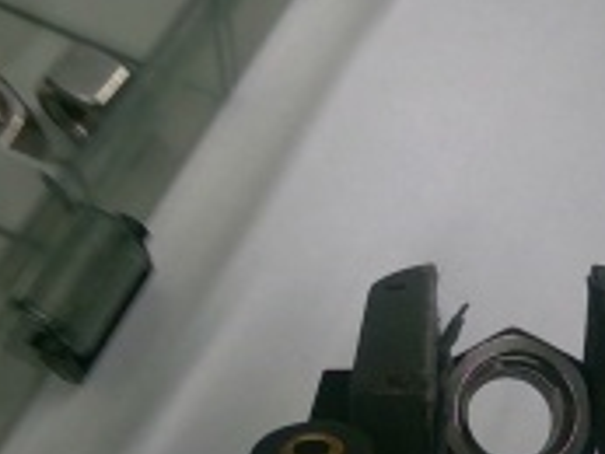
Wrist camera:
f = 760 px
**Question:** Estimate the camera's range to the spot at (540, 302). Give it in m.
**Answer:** ~0.163 m

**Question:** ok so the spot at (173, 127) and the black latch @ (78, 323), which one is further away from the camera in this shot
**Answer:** The spot at (173, 127)

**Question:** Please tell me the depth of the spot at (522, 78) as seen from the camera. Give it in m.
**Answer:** ~0.190 m

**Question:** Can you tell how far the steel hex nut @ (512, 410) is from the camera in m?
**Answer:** ~0.152 m

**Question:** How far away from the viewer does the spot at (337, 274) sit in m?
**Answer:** ~0.166 m

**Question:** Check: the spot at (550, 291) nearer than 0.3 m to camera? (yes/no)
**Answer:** Yes

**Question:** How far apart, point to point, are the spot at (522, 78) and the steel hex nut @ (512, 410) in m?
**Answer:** ~0.086 m

